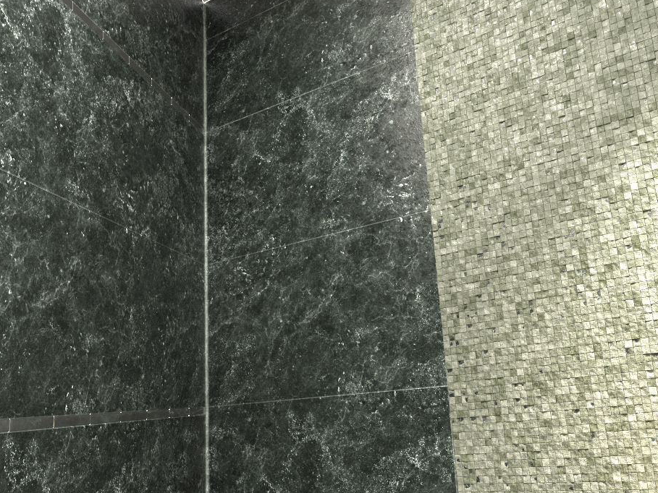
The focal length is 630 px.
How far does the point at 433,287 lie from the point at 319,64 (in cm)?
99

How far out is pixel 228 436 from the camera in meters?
2.38

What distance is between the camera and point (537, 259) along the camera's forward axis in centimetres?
172

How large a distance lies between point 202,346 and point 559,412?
1.40 m

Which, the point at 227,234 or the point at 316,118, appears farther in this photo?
the point at 227,234

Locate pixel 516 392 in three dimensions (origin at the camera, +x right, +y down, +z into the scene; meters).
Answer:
(0.52, 0.41, 1.70)

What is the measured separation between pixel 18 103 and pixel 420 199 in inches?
43.4

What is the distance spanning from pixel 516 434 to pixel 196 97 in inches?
72.3

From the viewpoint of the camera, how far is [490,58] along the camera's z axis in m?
1.92

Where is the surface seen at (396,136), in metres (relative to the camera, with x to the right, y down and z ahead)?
(0.23, -0.37, 2.11)

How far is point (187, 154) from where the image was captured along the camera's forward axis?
255cm

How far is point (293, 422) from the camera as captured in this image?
86.6 inches

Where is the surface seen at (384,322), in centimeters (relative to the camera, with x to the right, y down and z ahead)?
(18, 25, 203)

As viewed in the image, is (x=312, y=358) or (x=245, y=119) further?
(x=245, y=119)

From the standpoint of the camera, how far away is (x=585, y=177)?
1670 millimetres

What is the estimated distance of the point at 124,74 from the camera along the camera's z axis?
7.03 ft

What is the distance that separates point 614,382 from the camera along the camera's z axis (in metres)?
1.54

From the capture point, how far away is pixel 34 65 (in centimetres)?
171

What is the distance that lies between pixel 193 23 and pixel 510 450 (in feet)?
6.91

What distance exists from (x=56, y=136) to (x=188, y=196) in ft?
2.56

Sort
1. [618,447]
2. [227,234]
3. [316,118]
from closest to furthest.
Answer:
[618,447] → [316,118] → [227,234]

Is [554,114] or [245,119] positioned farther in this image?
[245,119]

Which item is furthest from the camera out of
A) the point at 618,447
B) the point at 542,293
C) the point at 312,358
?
the point at 312,358
